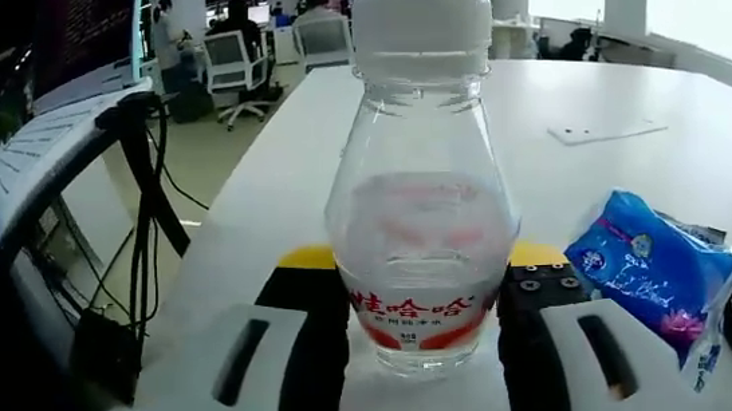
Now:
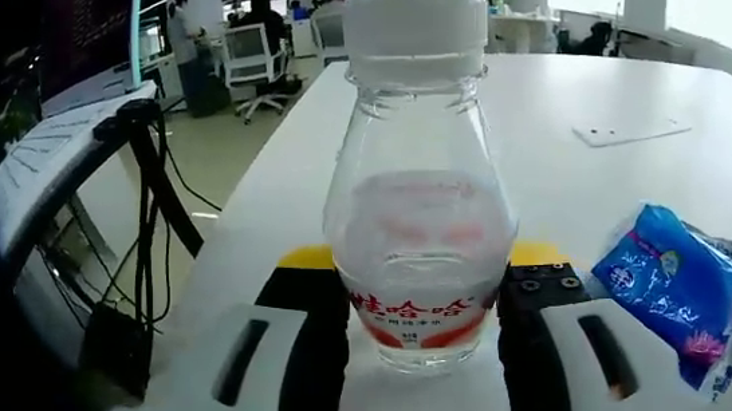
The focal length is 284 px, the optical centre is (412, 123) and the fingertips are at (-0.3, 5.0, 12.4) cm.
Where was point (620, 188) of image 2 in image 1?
[595, 183]
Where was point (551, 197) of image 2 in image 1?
[526, 190]
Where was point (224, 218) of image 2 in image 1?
[214, 217]
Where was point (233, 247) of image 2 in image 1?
[227, 245]
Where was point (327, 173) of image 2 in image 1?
[327, 171]
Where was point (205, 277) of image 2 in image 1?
[196, 277]
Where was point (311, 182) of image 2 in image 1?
[301, 184]
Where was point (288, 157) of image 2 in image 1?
[276, 156]
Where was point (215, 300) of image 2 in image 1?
[206, 300]
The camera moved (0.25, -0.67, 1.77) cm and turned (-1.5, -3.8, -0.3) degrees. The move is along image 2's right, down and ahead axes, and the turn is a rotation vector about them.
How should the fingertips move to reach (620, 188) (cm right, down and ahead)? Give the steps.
Match in image 1: (595, 183)
Lens distortion: too large to triangulate
Depth by eye ≈ 24.2 cm
Right of the camera ≈ 22.5 cm
Down from the camera ≈ 7.1 cm
From the fingertips = (right, down, depth) − fingertips = (22.5, 7.1, 24.2) − (-0.3, 5.0, 12.4) = (22.8, 2.1, 11.8) cm
If I closed now, would that point be between the fingertips? no
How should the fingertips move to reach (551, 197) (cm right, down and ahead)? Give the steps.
Match in image 1: (526, 190)
Lens distortion: too large to triangulate
Depth by eye ≈ 24.6 cm
Right of the camera ≈ 13.5 cm
Down from the camera ≈ 7.2 cm
From the fingertips = (right, down, depth) − fingertips = (13.5, 7.2, 24.6) − (-0.3, 5.0, 12.4) = (13.8, 2.2, 12.2) cm
If I closed now, would that point be between the fingertips? no
